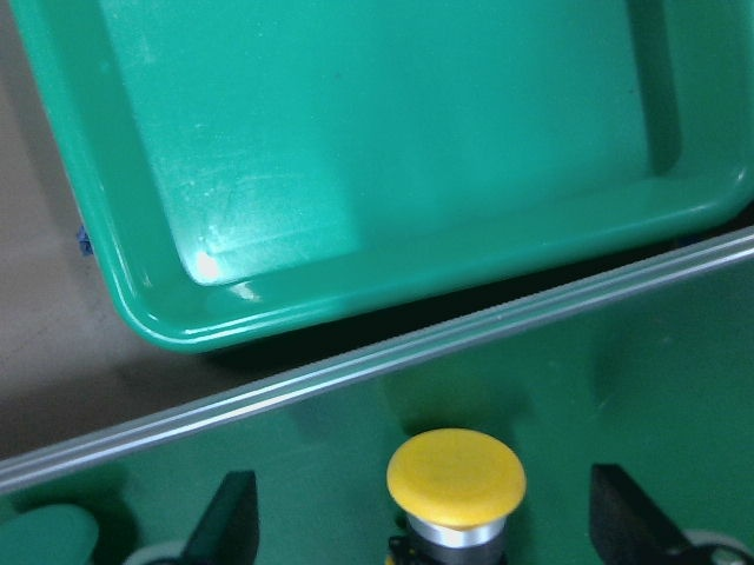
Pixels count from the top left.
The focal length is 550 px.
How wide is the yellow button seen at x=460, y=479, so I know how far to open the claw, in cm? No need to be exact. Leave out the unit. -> 3
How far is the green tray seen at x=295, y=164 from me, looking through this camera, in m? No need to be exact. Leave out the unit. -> 0.22
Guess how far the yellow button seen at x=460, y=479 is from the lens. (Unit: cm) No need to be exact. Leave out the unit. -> 16
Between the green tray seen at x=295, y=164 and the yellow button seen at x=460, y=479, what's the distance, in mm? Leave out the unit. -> 135
